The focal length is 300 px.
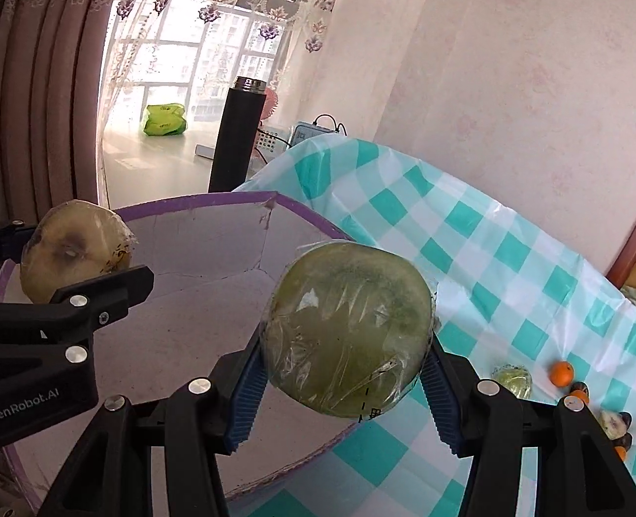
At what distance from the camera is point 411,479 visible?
0.217 meters

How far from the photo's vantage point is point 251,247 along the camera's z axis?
38.5cm

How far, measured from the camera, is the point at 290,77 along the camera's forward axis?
101.0 cm

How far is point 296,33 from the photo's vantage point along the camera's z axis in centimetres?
89.2

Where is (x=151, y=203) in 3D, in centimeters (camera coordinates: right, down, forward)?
(-16.8, -5.4, 26.9)

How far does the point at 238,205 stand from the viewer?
33.5 cm

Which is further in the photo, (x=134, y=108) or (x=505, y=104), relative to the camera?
(x=134, y=108)

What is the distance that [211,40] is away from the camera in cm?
91.4

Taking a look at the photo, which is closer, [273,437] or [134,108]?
[273,437]

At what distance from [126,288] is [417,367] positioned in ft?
0.390

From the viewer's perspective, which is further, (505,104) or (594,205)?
(505,104)

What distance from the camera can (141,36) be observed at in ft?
1.903

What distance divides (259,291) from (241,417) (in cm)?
30.6

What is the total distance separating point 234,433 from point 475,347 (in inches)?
16.61

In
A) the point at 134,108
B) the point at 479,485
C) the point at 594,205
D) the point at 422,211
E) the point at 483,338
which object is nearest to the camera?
the point at 479,485

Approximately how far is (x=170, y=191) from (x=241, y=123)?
7.15 inches

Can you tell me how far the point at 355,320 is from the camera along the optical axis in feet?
0.319

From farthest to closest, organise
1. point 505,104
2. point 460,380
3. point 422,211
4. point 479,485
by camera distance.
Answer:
point 505,104 → point 422,211 → point 460,380 → point 479,485

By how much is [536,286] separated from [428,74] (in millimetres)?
747

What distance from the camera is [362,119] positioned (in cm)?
85.4

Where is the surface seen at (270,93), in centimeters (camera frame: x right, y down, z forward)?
(-12.9, -42.0, 69.2)

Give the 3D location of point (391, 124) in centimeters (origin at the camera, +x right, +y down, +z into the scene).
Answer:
(22.1, -41.2, 85.0)

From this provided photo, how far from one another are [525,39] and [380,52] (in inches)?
19.07
